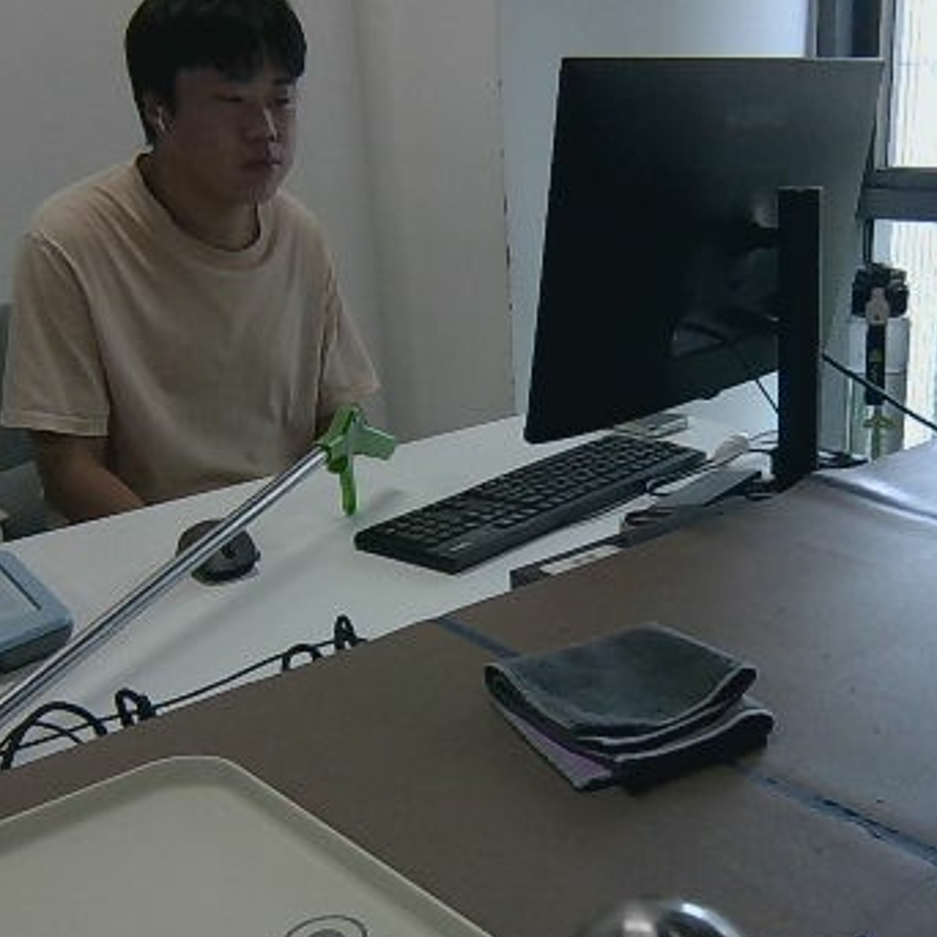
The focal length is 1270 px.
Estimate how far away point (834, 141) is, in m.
1.333
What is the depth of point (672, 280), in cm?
117.8
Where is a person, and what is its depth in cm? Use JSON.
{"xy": [187, 289], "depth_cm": 153.9}
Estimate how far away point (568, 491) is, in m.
1.384
